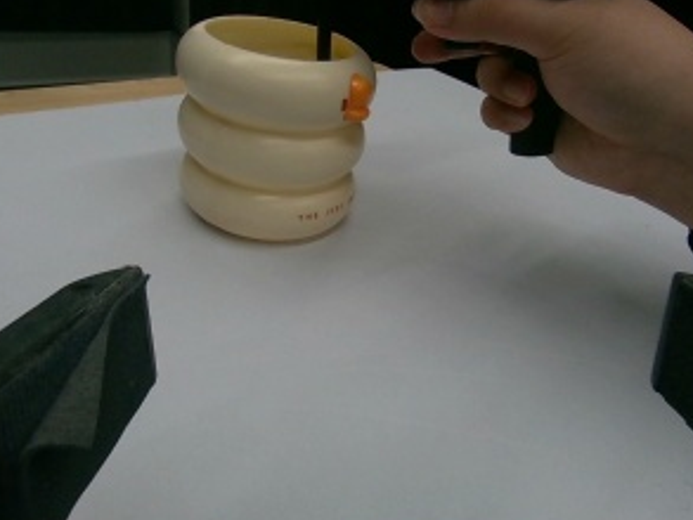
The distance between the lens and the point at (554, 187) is 421 mm.
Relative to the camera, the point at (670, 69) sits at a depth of 201 mm.
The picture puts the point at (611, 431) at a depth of 220 mm.
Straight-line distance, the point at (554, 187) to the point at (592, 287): 136 mm.
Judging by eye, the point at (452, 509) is 179 mm from the camera.
